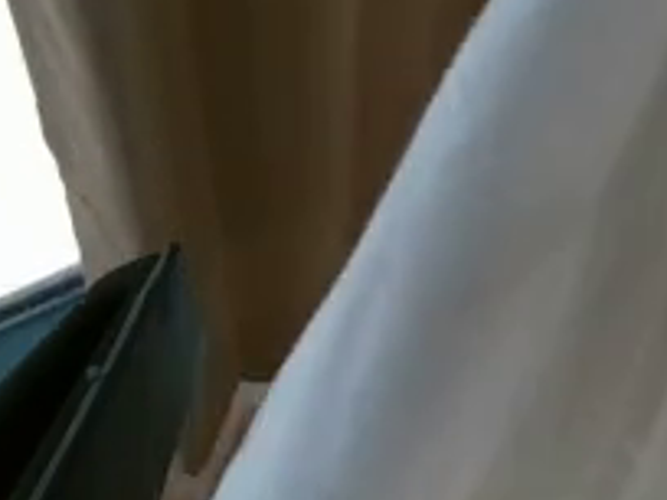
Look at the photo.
(1) Which is further into the scene, the spot at pixel (237, 357) or the spot at pixel (227, 230)?
Solution: spot at pixel (237, 357)
(2) Could you estimate how far the spot at pixel (148, 178) is from the camera (mm)? Just the number.
Solution: 900
(3) Depth of the spot at pixel (371, 89) from the viewer (mm)? Just the number.
Solution: 984
(4) distance from camera to the spot at pixel (210, 8) (mm)? Just the number.
Solution: 855
(5) Estimate the true distance between the spot at pixel (227, 230) and the spot at pixel (237, 357). Measure in mm. Just the number.
Solution: 230
(6) Estimate, in the real 3D scene, the distance from the spot at pixel (371, 89) to the spot at pixel (210, 8). Measure in mm. Just the number.
Solution: 185
